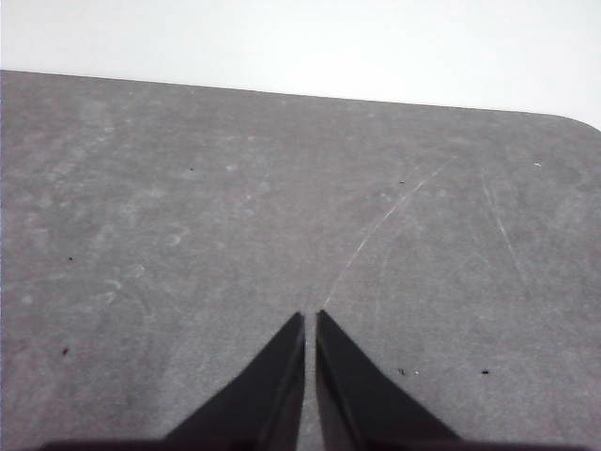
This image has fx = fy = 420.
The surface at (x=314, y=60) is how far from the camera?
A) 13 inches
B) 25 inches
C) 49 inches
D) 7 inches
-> B
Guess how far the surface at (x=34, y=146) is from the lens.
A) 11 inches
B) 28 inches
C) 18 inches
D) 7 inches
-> C
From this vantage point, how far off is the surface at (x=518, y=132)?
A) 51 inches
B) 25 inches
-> B
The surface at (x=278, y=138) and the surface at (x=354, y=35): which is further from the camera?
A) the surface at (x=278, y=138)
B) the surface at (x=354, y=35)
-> B
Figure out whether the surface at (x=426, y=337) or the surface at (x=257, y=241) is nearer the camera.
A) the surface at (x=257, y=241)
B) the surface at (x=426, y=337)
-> B
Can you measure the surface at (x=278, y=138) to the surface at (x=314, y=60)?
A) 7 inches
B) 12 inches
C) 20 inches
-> A
